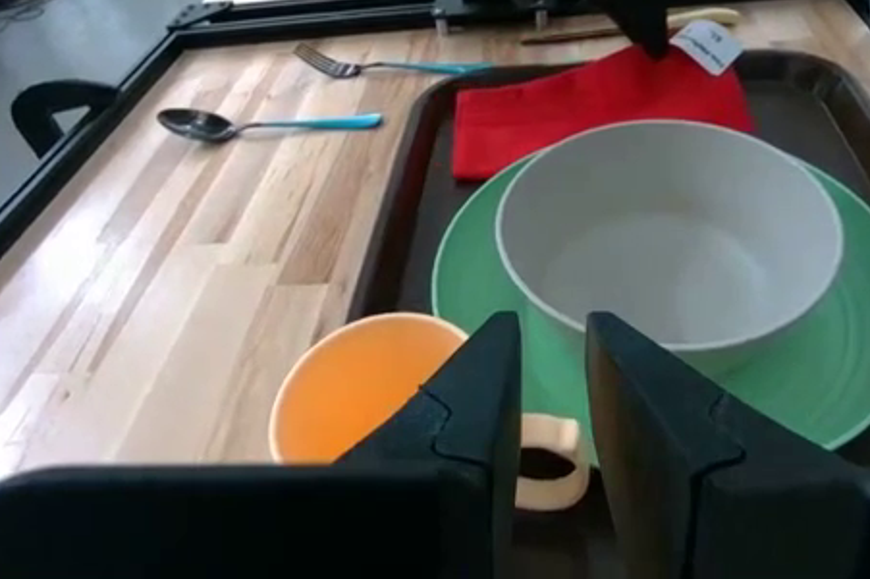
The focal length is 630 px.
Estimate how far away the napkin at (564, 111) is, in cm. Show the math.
True span ≈ 23.6 cm
Edges: (454, 132), (738, 79)
Apparent span = √((738 − 454)² + (132 − 79)²) = 289 px
Depth = focal length × true span / apparent span = 630 × 23.6 / 289 = 51.4 cm
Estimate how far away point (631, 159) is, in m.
0.38
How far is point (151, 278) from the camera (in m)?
0.43
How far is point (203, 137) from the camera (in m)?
0.55
